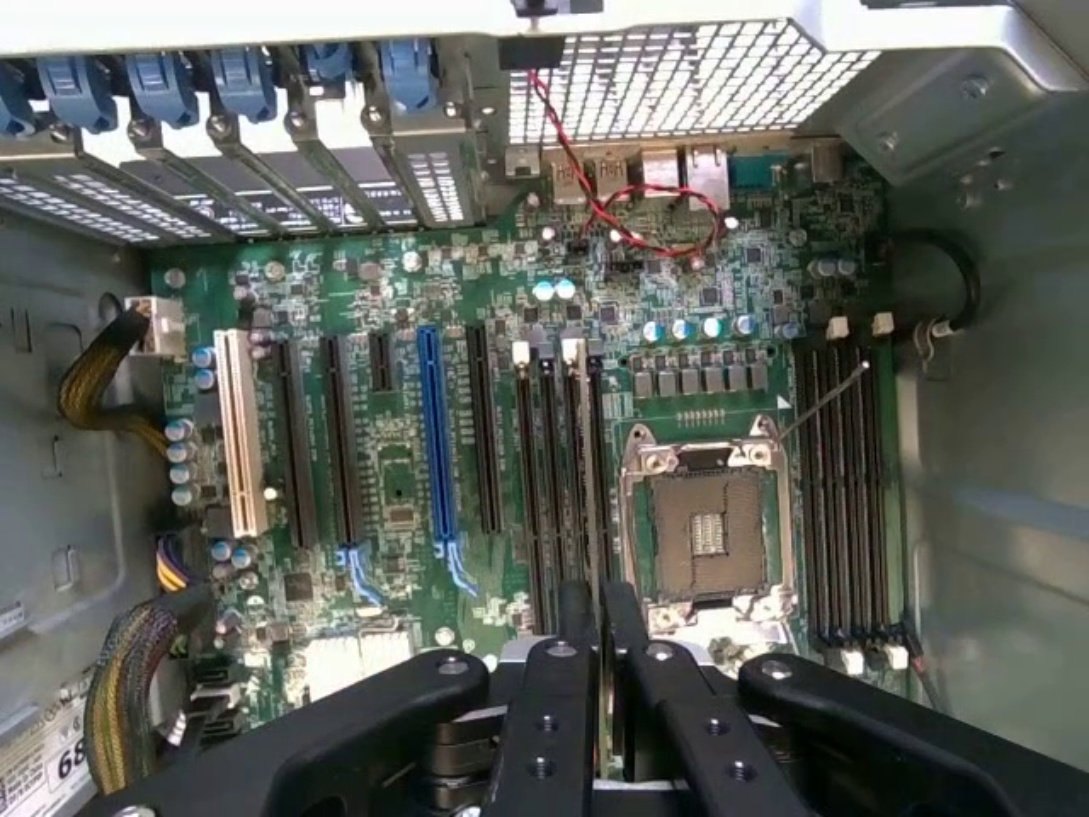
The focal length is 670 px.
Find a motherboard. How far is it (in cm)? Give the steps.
Pixel: (429, 426)
Endpoints: (170, 459), (893, 416)
Size in pixels = √((893 − 170)² + (459 − 416)²) = 724 px
True size ≈ 32.1 cm
Depth = focal length × true size ÷ size in pixels = 670 × 32.1 ÷ 724 = 29.7 cm
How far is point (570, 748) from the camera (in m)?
0.079
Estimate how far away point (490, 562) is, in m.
0.300
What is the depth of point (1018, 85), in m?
0.171
